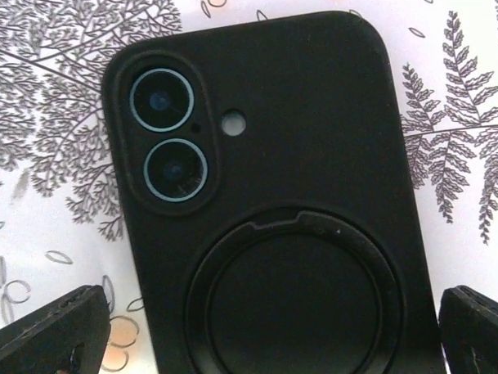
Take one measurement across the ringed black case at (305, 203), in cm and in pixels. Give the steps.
Real size ≈ 7.4 cm
Edge pixels: (129, 236), (410, 184)
Apparent size = √((410 - 129)² + (236 - 184)²) = 286 px
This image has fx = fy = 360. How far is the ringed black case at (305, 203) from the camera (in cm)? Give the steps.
Distance from the camera = focal length · real size / apparent size = 360 · 7.4 / 286 = 9.3 cm
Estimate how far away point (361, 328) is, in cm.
9.3
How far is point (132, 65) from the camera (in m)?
0.09
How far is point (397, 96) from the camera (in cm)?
10.3
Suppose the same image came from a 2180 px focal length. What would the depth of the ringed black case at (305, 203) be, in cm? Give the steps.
Distance from the camera = focal length · real size / apparent size = 2180 · 7.4 / 286 = 56.4 cm
